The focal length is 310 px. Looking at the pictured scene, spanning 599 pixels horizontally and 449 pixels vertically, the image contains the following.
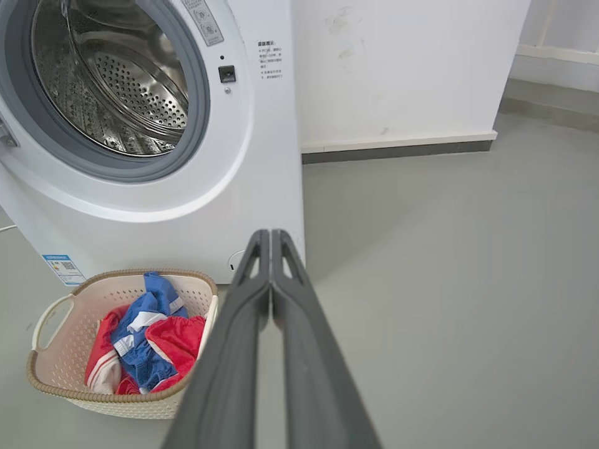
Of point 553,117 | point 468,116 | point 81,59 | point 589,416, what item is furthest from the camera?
point 553,117

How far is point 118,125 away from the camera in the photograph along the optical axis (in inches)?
30.92

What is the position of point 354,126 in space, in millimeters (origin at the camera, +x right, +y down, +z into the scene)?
(184, -335, 1078)

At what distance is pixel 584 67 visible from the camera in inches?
50.57

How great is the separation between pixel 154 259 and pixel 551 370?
0.773 meters

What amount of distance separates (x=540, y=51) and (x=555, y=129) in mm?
355

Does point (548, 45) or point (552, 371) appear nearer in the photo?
point (552, 371)

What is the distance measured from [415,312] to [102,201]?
2.192ft

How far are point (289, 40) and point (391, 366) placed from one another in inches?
21.91

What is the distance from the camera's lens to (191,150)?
19.54 inches

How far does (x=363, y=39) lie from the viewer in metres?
0.908

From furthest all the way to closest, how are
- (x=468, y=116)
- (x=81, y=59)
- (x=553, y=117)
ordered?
1. (x=553, y=117)
2. (x=468, y=116)
3. (x=81, y=59)

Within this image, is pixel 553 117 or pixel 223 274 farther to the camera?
pixel 553 117

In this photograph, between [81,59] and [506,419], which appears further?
[81,59]

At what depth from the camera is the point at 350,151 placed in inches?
44.47

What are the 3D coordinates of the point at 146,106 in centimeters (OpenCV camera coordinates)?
(-41.8, -32.6, 80.1)

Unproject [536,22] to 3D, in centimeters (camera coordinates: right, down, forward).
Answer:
(92.5, -79.3, 125.5)

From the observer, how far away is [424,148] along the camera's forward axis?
113.5 centimetres

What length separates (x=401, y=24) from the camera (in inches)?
34.96

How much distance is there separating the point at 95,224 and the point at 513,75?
67.05 inches

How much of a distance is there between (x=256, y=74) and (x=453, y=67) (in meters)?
0.815

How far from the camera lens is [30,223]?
575 millimetres

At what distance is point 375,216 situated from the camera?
0.912 meters
